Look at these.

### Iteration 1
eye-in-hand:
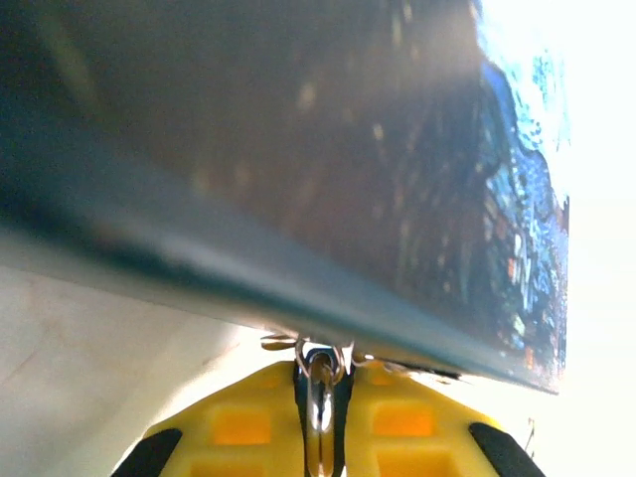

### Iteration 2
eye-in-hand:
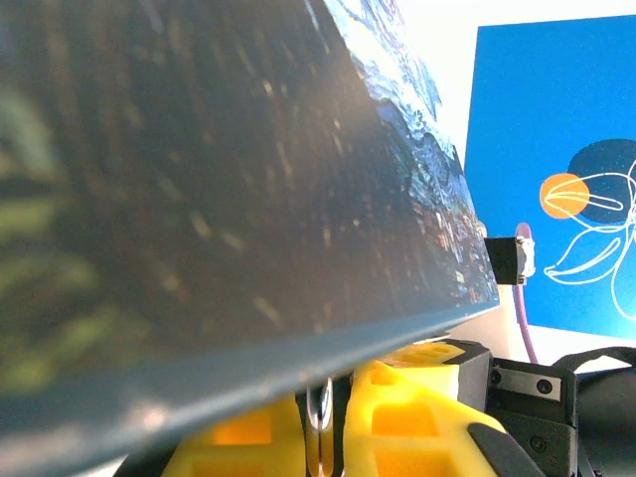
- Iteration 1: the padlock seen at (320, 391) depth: 2.9 in
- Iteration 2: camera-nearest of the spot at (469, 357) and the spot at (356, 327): the spot at (356, 327)
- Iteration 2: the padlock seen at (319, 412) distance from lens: 2.8 in
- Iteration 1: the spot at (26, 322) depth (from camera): 2.8 in
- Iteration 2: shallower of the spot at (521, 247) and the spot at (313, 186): the spot at (313, 186)
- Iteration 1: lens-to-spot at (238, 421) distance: 2.6 in
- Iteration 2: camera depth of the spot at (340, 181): 2.7 in
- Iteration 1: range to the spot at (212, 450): 2.3 in
